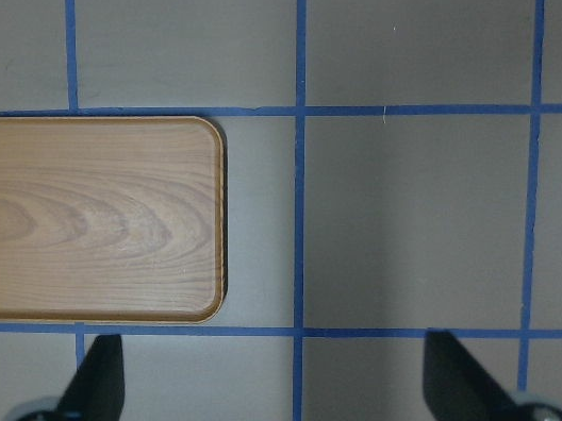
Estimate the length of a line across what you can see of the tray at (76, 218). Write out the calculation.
Actual size ~ 22.3 cm
Edges: (81, 117), (81, 319)
Size in pixels = 319 - 117 = 202 px
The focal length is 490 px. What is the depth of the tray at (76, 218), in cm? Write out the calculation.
Distance from the camera = focal length * actual size / size in pixels = 490 * 22.3 / 202 = 54.1 cm
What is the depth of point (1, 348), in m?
0.554
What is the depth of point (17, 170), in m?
0.535
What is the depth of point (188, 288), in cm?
53.6
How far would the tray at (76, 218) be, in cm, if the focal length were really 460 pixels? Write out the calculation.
Distance from the camera = focal length * actual size / size in pixels = 460 * 22.3 / 202 = 50.8 cm
